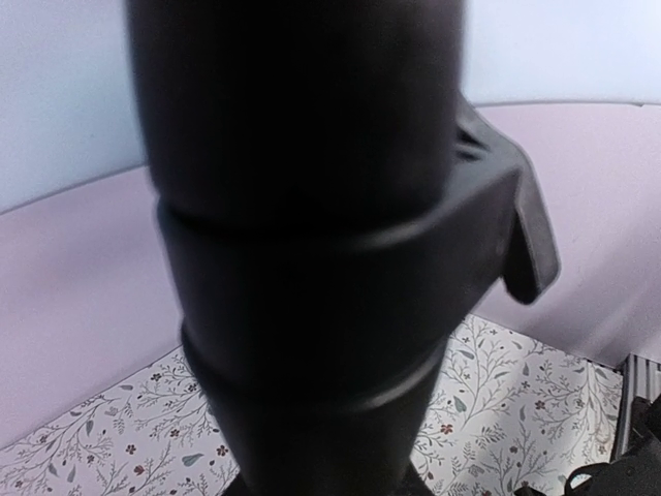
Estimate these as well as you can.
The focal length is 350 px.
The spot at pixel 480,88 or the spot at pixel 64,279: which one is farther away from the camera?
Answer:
the spot at pixel 480,88
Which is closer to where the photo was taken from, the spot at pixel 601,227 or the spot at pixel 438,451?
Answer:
the spot at pixel 438,451
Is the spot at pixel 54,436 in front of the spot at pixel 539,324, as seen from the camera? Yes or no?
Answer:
yes
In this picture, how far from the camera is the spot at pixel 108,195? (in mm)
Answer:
443 millimeters
